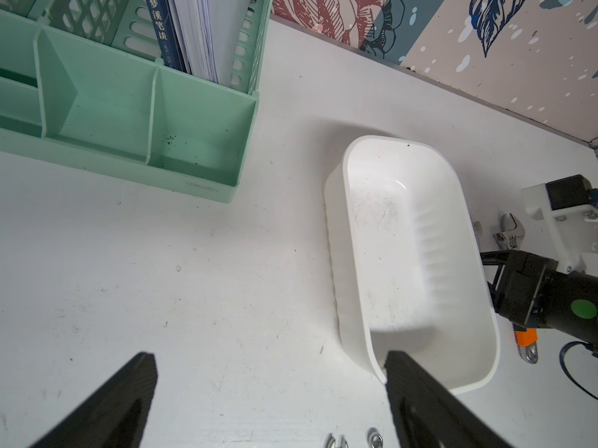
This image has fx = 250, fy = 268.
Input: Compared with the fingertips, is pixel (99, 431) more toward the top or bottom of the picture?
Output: Pixel (99, 431) is closer to the bottom edge than the fingertips.
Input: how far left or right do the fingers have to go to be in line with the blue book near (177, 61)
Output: Looks like 7.8 centimetres to the left.
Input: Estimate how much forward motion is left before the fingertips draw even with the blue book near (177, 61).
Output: That'd be 17.8 centimetres.
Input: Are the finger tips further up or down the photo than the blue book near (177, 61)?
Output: The finger tips are further down in the photo.
